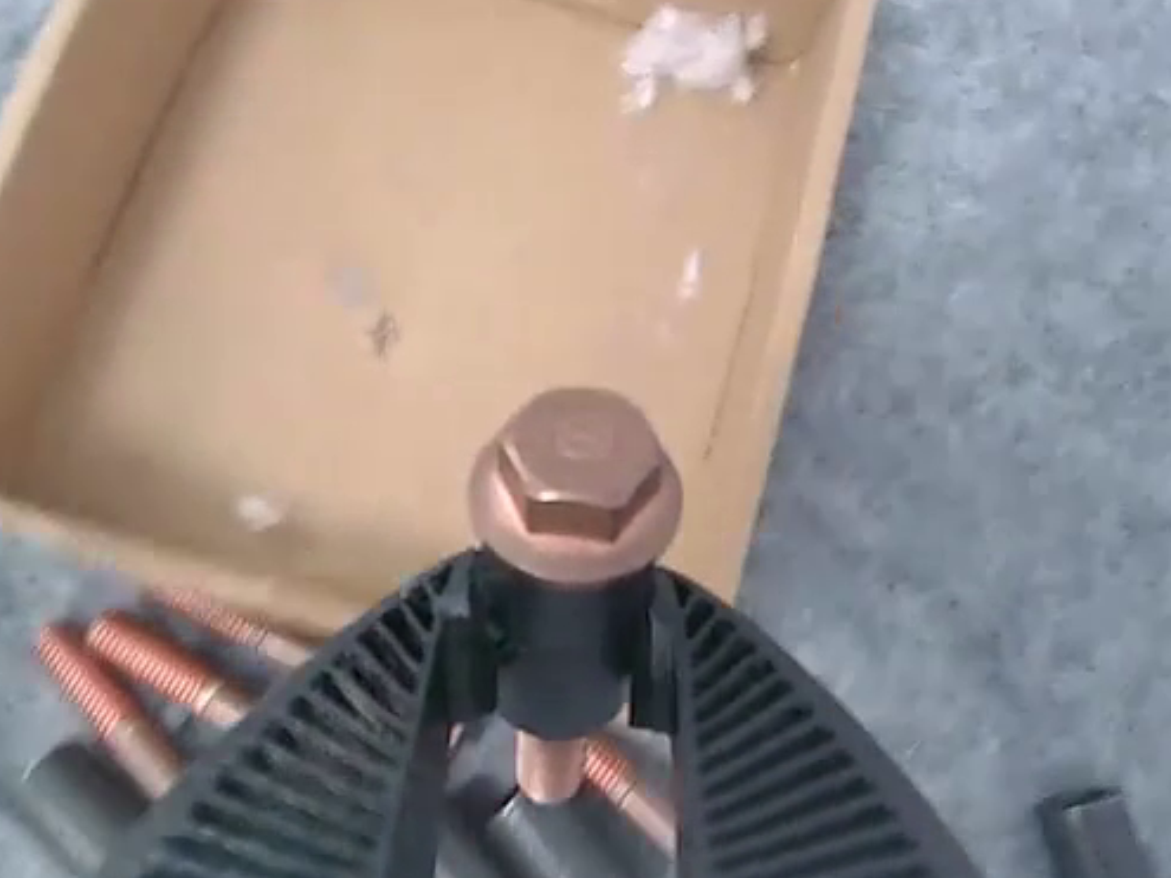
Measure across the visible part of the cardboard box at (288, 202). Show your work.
Actual size ≈ 16.0 cm
Edge pixels: (0, 118), (792, 349)
Size in the image = √((792 - 0)² + (349 - 118)²) = 825 px
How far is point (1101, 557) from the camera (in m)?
0.244
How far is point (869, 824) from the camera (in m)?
0.088
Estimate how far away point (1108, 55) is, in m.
0.282
